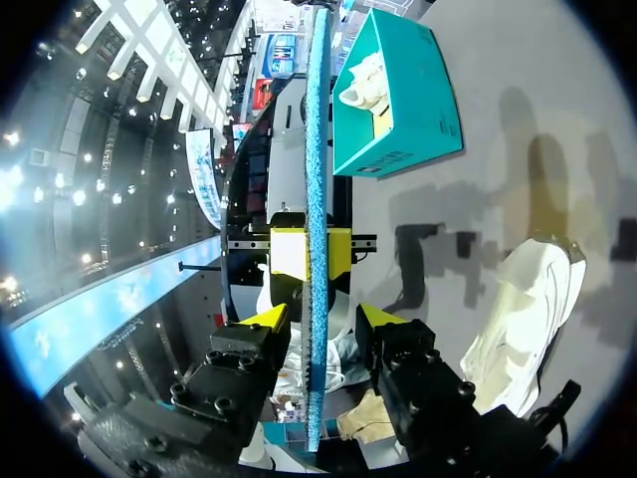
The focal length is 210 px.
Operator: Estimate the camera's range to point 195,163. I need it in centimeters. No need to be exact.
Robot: about 537cm
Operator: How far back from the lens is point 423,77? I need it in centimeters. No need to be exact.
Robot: about 25cm
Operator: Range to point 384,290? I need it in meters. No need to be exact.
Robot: about 0.58m
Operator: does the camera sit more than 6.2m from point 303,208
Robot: no
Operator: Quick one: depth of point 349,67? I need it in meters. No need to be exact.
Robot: about 0.44m
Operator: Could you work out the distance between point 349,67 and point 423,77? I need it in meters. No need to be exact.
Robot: about 0.28m
